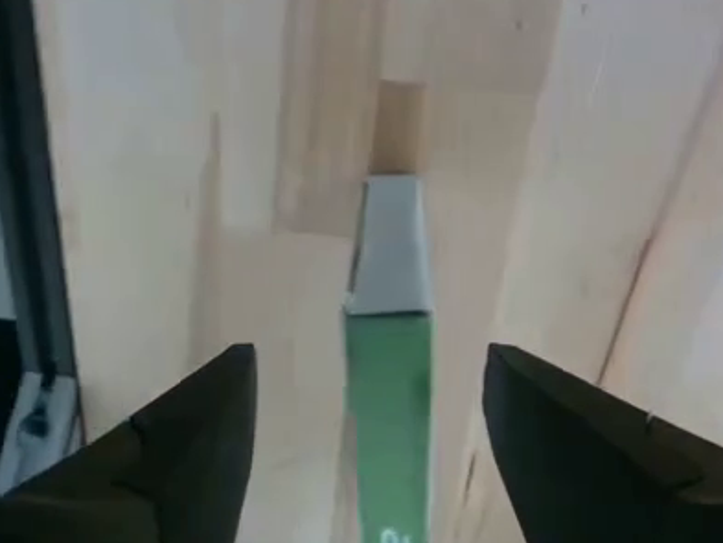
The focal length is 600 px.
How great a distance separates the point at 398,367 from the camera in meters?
0.110

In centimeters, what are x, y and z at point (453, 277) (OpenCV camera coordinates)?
(2.9, 0.2, 19.5)

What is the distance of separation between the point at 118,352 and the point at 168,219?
0.059m

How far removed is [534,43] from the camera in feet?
0.540

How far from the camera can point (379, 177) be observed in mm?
176

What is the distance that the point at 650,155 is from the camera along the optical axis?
175 mm

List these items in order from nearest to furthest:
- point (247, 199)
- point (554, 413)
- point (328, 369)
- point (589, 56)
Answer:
point (554, 413), point (589, 56), point (247, 199), point (328, 369)

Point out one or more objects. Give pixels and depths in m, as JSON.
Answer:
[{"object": "green strip", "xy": [387, 407], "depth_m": 0.113}]

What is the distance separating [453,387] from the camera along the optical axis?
213 mm

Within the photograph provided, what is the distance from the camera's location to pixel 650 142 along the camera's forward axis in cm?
17.4

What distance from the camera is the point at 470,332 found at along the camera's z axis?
0.203 metres

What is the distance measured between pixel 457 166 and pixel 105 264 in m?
0.122

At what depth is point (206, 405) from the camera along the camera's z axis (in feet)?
0.252

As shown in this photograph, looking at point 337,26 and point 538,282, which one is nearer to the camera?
point 337,26

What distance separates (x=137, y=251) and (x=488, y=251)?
0.382ft

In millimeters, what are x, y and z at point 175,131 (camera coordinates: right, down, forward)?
(-57, -43, 181)

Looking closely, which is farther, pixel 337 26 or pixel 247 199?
pixel 247 199

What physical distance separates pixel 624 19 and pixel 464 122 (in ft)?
0.156
